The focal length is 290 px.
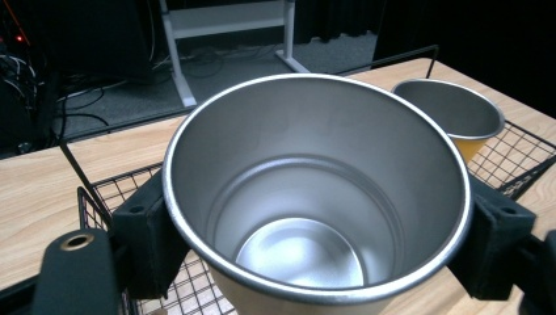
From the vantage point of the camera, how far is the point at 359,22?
7.372 ft

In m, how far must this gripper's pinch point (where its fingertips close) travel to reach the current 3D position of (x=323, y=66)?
1.93

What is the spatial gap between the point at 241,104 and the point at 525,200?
0.36m

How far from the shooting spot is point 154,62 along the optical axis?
1856 millimetres

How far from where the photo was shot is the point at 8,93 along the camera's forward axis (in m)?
1.09

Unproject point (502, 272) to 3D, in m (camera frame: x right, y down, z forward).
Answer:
(0.050, 0.026, 0.063)

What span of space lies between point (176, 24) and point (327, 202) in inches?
66.75

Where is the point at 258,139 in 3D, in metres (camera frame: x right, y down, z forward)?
(-0.007, -0.006, 0.097)

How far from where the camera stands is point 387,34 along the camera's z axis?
4.179 feet

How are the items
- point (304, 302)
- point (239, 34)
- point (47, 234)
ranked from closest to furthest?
point (304, 302), point (47, 234), point (239, 34)

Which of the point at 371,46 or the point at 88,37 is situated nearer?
the point at 88,37

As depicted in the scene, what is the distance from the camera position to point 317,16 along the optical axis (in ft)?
7.04

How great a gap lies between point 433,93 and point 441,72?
313 millimetres

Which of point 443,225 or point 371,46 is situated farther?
point 371,46

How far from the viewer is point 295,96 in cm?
9.2

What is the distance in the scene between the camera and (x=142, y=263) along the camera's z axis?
6.4 centimetres

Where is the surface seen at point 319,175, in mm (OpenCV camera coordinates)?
(15, 7, 108)

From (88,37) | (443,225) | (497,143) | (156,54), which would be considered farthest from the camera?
(156,54)

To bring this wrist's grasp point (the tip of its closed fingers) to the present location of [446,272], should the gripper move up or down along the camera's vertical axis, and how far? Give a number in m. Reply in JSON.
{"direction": "down", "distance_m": 0.092}

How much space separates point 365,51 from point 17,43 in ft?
6.70

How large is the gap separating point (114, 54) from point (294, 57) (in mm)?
1122

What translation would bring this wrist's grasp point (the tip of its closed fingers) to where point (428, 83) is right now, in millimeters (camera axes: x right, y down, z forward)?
(127, -75, 144)

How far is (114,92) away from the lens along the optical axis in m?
1.65

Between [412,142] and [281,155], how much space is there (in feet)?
0.14

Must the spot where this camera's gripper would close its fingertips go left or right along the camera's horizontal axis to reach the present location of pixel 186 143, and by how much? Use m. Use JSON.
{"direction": "left", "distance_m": 0.034}

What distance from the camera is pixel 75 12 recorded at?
130.6cm

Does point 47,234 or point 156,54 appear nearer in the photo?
point 47,234
